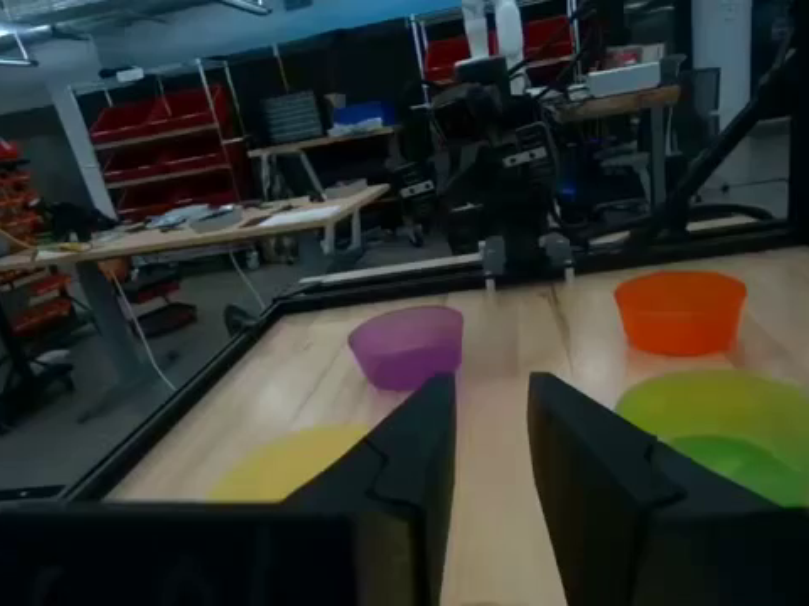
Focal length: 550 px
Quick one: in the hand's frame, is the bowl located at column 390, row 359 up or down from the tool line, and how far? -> 168 millimetres down
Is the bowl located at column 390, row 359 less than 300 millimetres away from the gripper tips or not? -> no
